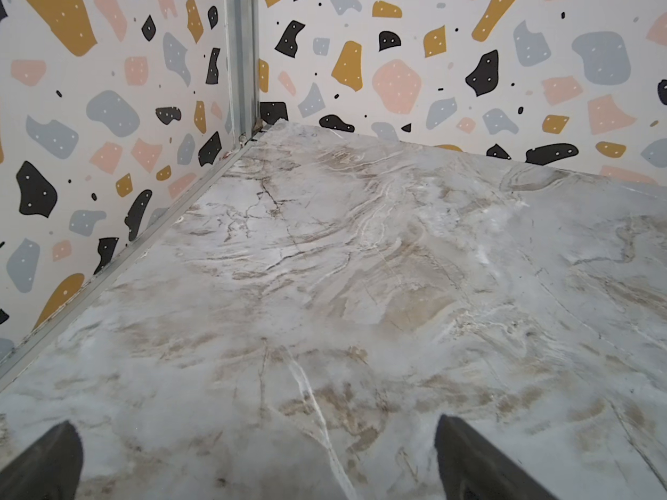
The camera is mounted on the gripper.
[request] Find the depth of the point at 280,183.
A) 67.6 centimetres
B) 21.2 centimetres
C) 37.8 centimetres
[reply] C
[request] Of the point at 65,85 and the point at 114,91, which sits deeper in the scene?
A) the point at 65,85
B) the point at 114,91
[reply] B
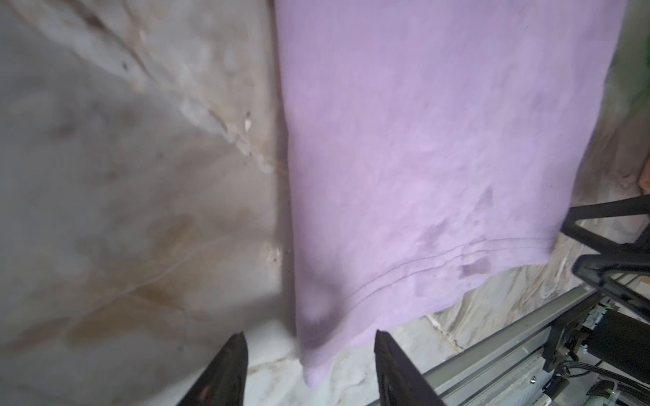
[request] Find the depth of the point at 170,153.
A) 7.0 centimetres
B) 4.6 centimetres
[reply] A
[request] Of the point at 323,292 and the point at 109,57, which sits deeper in the scene?
A) the point at 109,57
B) the point at 323,292
[reply] B
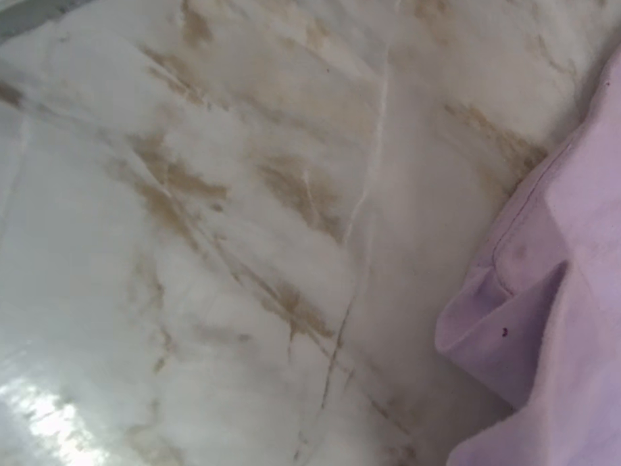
[request] Find the depth of the point at 90,262.
A) 12.8 centimetres
B) 28.0 centimetres
[reply] A
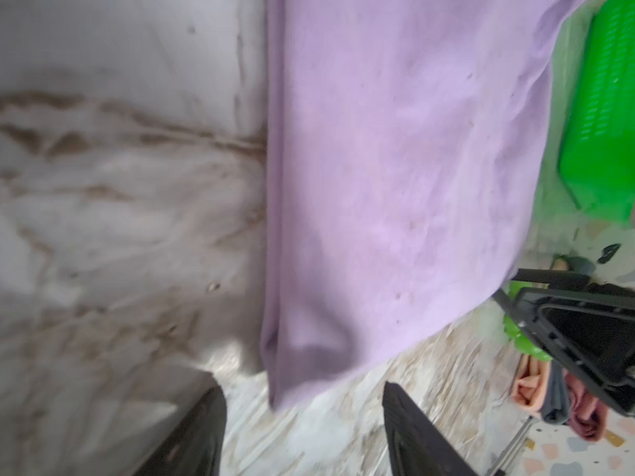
[request] Find the depth of the point at 112,198.
A) 3.4 centimetres
B) 12.7 centimetres
C) 6.6 centimetres
D) 24.5 centimetres
[reply] C
